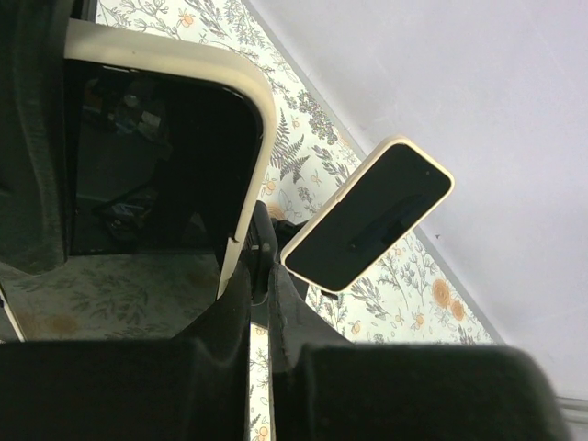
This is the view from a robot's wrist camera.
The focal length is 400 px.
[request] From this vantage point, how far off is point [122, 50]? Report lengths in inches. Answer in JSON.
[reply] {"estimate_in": 2.8}
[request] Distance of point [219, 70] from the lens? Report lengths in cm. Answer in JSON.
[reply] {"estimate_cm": 7.6}
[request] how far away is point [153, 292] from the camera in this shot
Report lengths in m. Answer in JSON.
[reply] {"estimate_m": 0.141}
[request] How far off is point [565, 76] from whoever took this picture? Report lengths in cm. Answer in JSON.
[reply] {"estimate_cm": 40.6}
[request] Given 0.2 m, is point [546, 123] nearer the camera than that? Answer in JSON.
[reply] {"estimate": false}
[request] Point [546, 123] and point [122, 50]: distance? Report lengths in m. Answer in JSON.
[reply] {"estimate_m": 0.479}
